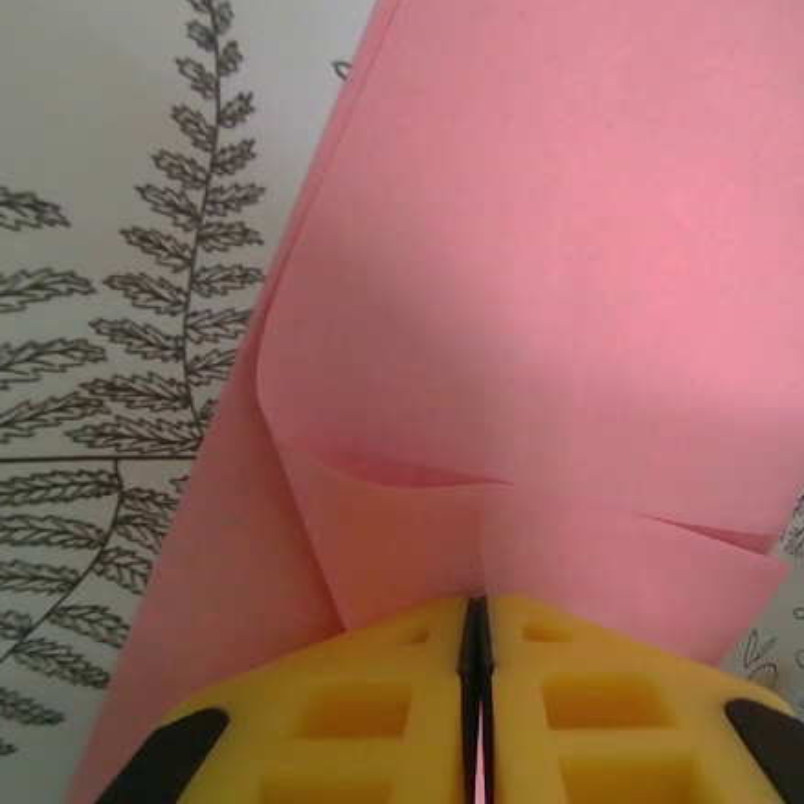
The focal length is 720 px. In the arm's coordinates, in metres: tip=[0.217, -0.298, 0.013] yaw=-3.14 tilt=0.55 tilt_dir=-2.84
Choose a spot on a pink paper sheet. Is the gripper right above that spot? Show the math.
Pink paper sheet: pixel (628, 180)
Where the gripper would land: (471, 622)
Gap right in the image ≈ 0.022 m
Gap up in the image ≈ 0.056 m
Image right, in the arm's axes = (cos(yaw), sin(yaw)) = (cos(-3.14), sin(-3.14)) = (-1.000, -0.002)
Image up, in the arm's axes = (-sin(yaw), cos(yaw)) = (0.002, -1.000)
Move = gap right × image right + gap up × image up = 0.022 × (-1.000, -0.002) + 0.056 × (0.002, -1.000) = (-0.022, -0.056) m
Target = tip + move = (0.217, -0.298) + (-0.022, -0.056) = (0.195, -0.354) m
Length of the move = √((-0.022)² + (-0.056)²) = 0.060 m
Lined up (within 0.02 m)? 0.060 ≥ 0.02, so no
